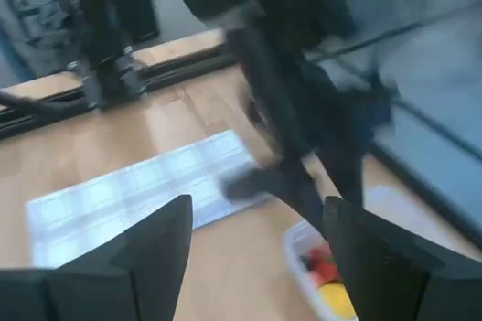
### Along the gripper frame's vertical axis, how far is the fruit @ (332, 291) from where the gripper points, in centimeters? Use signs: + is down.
21.1

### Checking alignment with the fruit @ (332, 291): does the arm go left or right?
right

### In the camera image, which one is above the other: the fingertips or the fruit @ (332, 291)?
the fingertips

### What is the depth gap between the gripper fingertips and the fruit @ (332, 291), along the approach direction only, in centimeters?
18.1

